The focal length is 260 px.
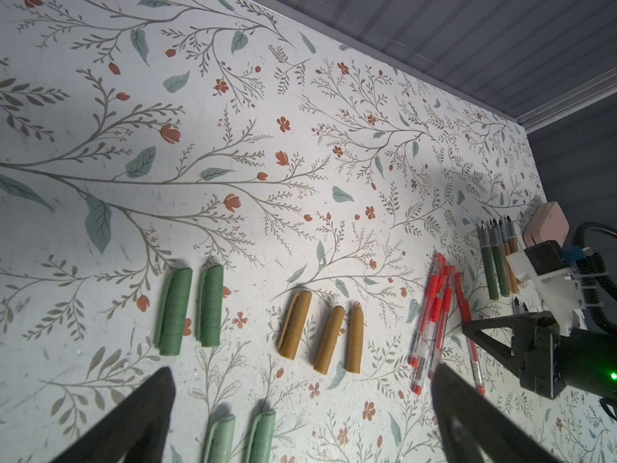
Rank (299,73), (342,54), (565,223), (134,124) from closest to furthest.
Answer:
(134,124)
(299,73)
(342,54)
(565,223)

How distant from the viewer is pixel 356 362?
0.25m

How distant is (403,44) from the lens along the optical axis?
0.45 metres

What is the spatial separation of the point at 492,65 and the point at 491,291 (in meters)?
0.42

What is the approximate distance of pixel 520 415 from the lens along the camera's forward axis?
0.39m

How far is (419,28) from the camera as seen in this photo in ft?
1.39

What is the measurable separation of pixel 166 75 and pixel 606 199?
2.904 ft

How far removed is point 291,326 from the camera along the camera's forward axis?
0.23 m

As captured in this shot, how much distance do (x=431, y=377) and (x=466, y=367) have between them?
77mm

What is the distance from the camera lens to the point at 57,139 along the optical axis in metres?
0.18

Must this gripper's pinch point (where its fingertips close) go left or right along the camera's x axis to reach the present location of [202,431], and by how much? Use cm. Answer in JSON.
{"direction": "left", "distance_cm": 7.4}

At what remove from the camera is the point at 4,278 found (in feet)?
0.49

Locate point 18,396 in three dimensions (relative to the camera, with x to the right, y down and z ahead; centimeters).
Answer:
(-16.5, 8.8, 14.2)

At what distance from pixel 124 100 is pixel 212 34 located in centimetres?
11.8

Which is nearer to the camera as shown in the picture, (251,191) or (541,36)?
(251,191)

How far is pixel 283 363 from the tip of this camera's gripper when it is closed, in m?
0.14

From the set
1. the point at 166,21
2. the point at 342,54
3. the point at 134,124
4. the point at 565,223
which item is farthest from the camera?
the point at 565,223

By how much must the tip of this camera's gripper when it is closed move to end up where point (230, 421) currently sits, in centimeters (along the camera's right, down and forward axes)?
(-5.4, 7.8, 9.0)

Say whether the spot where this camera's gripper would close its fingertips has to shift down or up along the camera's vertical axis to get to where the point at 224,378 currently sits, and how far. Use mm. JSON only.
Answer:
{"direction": "down", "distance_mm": 56}

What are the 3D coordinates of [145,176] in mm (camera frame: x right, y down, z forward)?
(-129, -41, 201)

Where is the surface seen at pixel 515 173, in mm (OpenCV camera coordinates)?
(454, -120, 585)

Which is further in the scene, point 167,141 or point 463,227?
point 463,227

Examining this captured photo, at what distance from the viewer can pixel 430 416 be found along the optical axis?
299 mm

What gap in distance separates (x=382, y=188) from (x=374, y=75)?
0.17m

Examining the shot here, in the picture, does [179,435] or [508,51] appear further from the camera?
[508,51]

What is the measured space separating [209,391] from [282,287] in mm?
94

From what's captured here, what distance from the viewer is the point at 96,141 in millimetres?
189
